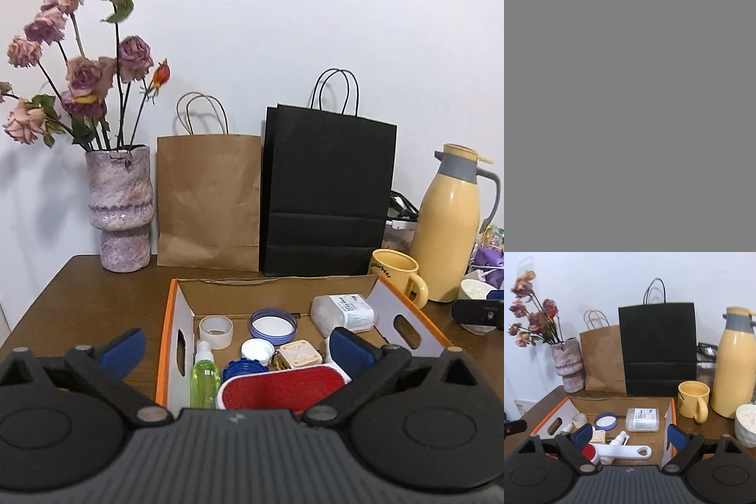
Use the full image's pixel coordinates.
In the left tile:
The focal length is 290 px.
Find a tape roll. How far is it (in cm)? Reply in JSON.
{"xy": [215, 331], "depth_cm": 37.2}
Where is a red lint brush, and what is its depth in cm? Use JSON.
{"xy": [283, 387], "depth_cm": 25.5}
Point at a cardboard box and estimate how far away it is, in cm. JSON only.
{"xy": [178, 310], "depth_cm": 34.8}
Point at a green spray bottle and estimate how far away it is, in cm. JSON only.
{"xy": [205, 378], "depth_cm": 28.2}
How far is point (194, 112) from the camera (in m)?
0.527
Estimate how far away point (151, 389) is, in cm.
29.7
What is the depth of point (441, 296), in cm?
47.6
